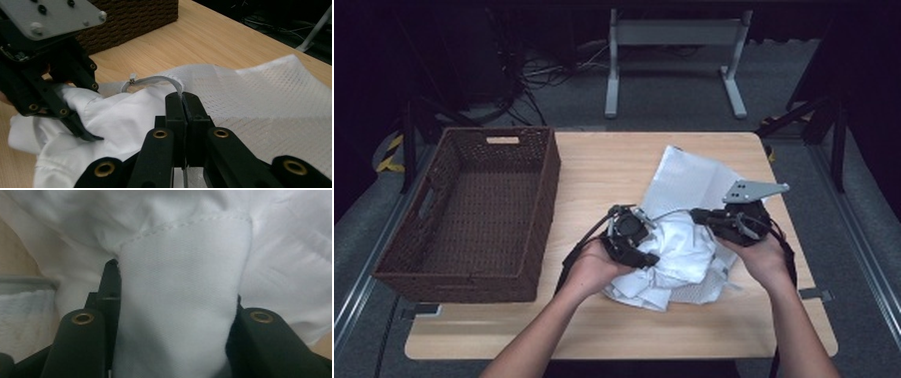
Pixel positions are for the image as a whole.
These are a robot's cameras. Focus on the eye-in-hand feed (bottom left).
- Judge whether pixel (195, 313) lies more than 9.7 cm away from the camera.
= Nope.
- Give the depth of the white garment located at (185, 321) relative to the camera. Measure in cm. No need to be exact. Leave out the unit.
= 7
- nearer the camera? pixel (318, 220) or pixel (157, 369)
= pixel (157, 369)
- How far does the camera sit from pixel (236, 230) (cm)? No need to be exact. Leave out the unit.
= 7
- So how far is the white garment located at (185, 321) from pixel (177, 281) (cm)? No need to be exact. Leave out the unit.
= 1
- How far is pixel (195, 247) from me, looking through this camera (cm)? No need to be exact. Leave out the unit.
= 7
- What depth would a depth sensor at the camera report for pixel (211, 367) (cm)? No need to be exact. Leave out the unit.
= 7
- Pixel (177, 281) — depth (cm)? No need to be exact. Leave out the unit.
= 7
